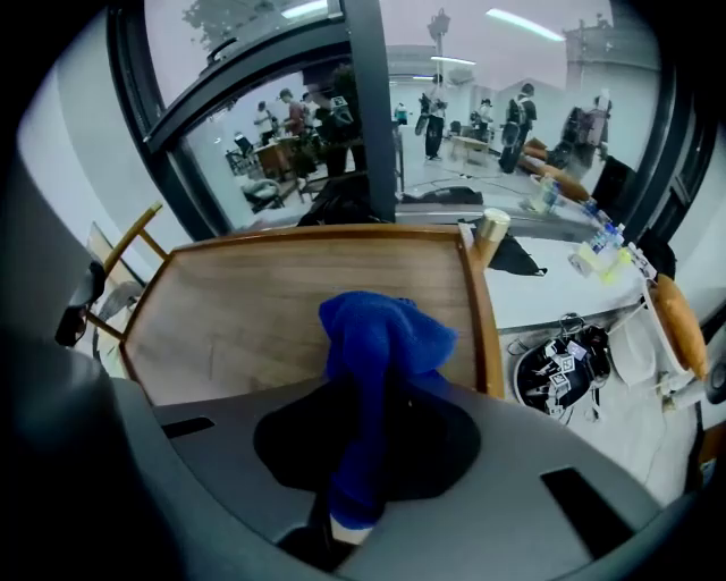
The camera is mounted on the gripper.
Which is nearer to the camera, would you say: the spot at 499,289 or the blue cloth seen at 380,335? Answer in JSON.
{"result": "blue cloth seen at 380,335"}
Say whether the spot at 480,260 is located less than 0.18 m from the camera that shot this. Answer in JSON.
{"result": true}
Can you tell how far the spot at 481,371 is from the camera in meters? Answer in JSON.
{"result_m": 0.093}
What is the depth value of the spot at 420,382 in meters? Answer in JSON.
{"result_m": 0.083}
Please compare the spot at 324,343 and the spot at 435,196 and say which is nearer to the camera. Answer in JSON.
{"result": "spot at 324,343"}
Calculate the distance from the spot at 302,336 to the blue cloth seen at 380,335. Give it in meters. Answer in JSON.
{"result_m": 0.078}
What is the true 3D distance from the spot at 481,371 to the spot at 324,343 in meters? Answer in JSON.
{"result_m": 0.115}
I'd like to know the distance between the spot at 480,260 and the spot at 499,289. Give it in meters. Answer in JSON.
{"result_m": 0.485}
